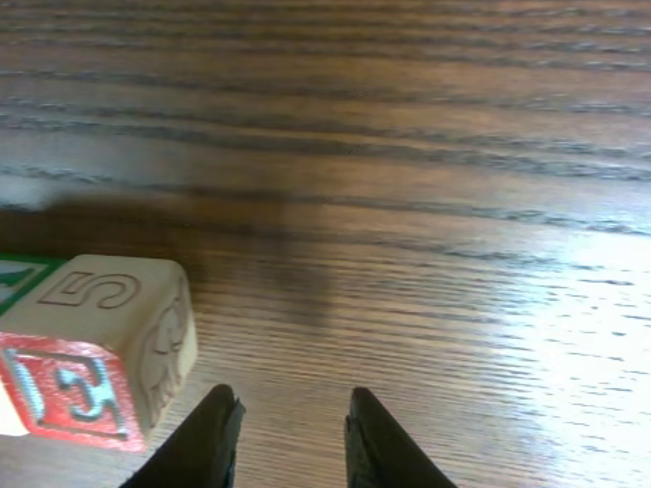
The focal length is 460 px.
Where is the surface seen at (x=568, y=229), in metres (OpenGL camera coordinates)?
(0.045, 0.003, -0.089)

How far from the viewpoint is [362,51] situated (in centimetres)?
7.9

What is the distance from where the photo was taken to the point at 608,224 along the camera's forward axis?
0.088m

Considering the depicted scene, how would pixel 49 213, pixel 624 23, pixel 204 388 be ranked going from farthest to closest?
pixel 204 388
pixel 49 213
pixel 624 23

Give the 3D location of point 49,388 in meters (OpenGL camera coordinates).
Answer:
(-0.056, -0.029, -0.088)

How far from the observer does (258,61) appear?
0.082 m

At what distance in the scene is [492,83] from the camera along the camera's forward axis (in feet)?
0.258

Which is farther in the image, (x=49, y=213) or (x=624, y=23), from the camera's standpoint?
(x=49, y=213)

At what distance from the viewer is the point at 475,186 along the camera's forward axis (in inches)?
3.44

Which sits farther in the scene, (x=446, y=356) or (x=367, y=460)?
(x=446, y=356)

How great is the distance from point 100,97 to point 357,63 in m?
0.052

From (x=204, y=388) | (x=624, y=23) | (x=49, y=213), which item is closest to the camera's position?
(x=624, y=23)

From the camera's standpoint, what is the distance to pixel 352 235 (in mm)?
96

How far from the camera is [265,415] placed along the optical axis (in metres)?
0.126

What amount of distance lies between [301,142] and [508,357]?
0.066 metres

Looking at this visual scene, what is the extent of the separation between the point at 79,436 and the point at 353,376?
0.064m

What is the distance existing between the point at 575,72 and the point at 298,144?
0.156 ft

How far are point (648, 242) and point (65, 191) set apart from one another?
12.0 centimetres

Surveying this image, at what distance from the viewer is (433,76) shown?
7.9 centimetres

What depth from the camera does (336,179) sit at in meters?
0.090

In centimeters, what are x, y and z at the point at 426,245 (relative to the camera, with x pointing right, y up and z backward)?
(2.0, 0.0, -9.5)

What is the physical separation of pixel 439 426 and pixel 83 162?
0.106 m

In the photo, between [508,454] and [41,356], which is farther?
[508,454]
